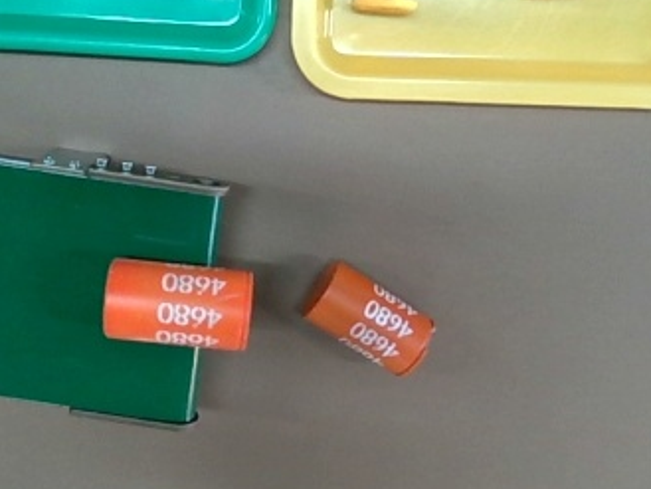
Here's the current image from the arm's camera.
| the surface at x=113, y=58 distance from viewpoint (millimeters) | 487 |
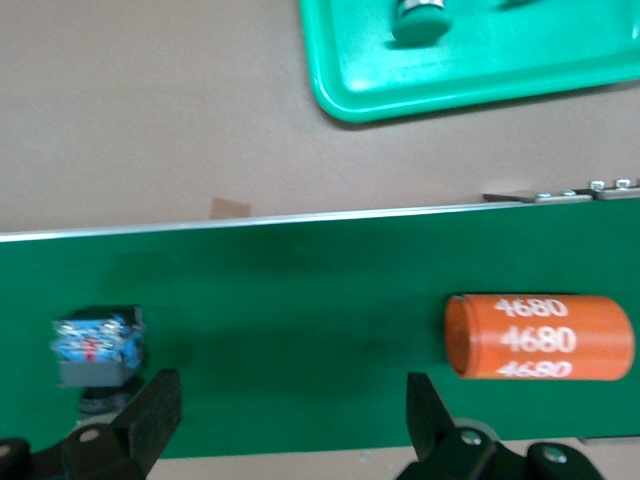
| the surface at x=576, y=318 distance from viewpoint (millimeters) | 203 |
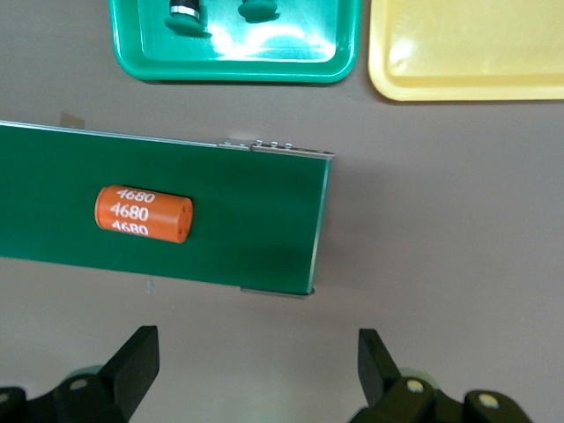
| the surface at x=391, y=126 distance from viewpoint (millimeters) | 383 |
